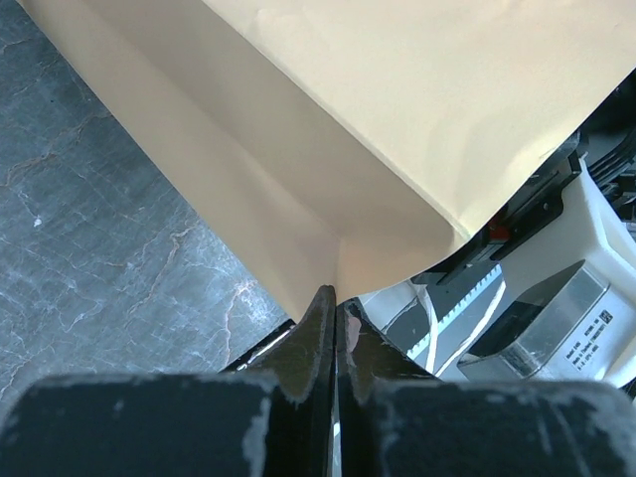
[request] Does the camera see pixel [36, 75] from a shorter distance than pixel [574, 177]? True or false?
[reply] false
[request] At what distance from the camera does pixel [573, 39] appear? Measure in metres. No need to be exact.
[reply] roughly 0.11 meters
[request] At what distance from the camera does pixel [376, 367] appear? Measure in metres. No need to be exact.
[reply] roughly 0.08 meters
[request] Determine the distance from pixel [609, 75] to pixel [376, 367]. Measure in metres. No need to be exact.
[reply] roughly 0.10 meters
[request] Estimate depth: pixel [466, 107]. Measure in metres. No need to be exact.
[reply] roughly 0.10 meters
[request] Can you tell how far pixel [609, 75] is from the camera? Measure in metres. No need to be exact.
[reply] roughly 0.11 meters
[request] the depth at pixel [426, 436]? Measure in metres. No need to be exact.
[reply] roughly 0.03 meters
